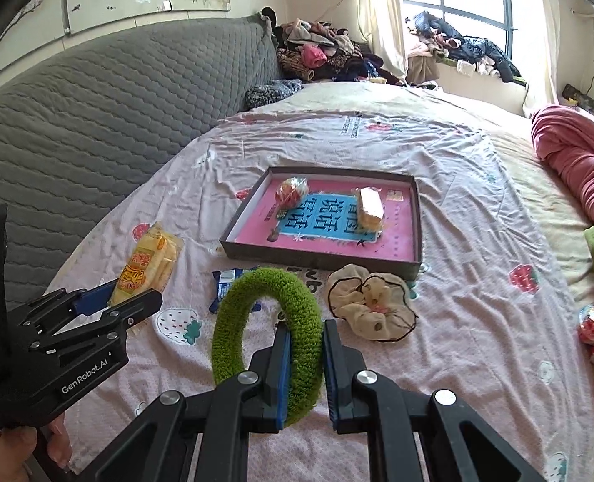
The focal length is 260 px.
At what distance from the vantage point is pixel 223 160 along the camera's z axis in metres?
0.671

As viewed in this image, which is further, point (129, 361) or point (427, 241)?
point (427, 241)

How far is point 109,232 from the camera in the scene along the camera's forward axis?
488 mm

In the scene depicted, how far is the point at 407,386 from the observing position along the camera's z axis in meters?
0.217

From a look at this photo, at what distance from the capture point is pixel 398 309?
26.7 cm

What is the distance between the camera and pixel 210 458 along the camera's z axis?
0.039 meters

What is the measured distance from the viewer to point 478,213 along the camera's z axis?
15.66 inches

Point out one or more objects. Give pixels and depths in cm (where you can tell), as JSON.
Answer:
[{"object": "wrapped cake", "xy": [369, 207], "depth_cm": 40.3}, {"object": "cream scrunchie", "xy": [371, 300], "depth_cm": 28.3}, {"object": "fuzzy green ring", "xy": [265, 325]}, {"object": "blue packet", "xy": [228, 281]}, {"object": "red wrapped treat", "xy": [291, 191], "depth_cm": 43.7}]

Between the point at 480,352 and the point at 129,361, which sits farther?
the point at 129,361

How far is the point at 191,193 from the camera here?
1.884ft

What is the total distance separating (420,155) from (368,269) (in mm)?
377

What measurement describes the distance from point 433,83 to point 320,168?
2212 mm

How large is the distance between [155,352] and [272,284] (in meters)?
0.279

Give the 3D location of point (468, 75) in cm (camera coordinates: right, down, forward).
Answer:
(169.8, -175.2, 175.1)

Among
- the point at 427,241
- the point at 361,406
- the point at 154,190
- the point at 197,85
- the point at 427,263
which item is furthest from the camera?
the point at 197,85

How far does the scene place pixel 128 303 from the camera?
0.147 meters

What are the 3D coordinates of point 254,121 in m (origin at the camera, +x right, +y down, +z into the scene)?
(-0.162, -0.450, 0.878)

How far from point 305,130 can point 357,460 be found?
0.783m
